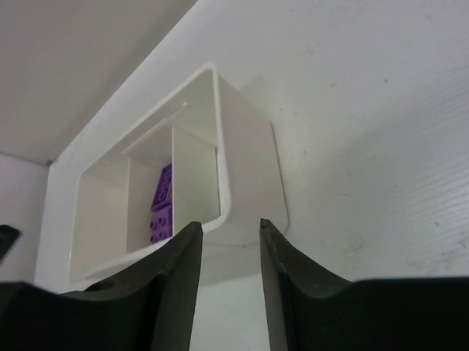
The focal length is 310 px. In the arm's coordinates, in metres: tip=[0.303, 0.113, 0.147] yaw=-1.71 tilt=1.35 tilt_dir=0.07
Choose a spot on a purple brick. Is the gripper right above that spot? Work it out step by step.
Purple brick: at (163, 200)
Going straight down, the gripper lands at: (345, 257)
Error right in the picture ≈ -0.186 m
Error up in the picture ≈ 0.082 m
Picture right, in the arm's axes = (cos(yaw), sin(yaw)) = (cos(-1.71), sin(-1.71)) = (-0.139, -0.990)
Picture up, in the arm's axes = (-sin(yaw), cos(yaw)) = (0.990, -0.139)
Move = error right · picture right + error up · picture up = -0.186 · (-0.139, -0.990) + 0.082 · (0.990, -0.139) = (0.107, 0.173) m
Goal = tip + move = (0.303, 0.113) + (0.107, 0.173) = (0.410, 0.286) m
Distance to move = √(0.107² + 0.173²) = 0.203 m
Lined up (within 0.02 m)? 0.203 ≥ 0.02, so no
